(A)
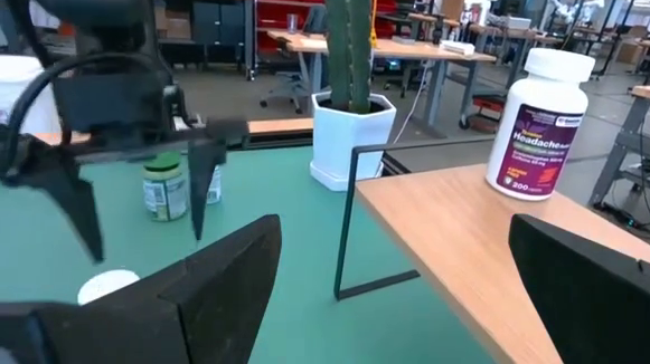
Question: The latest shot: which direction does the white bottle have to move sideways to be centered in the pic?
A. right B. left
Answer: B

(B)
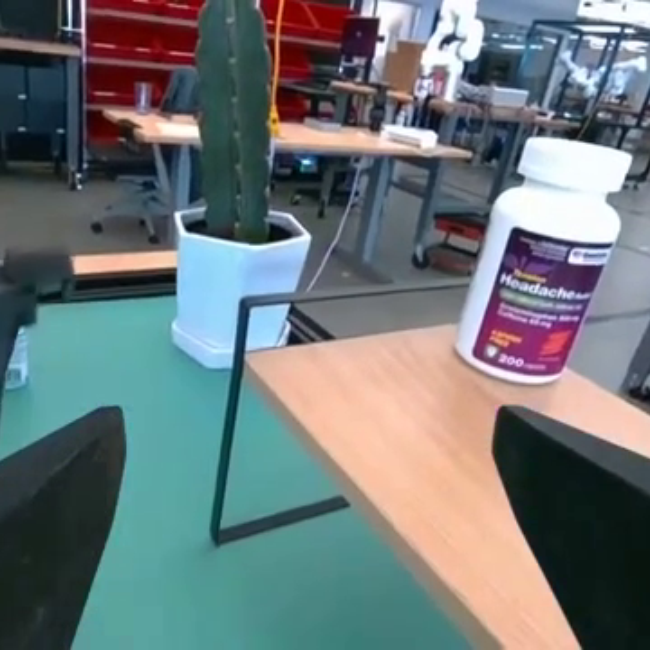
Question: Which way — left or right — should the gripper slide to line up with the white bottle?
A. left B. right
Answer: B

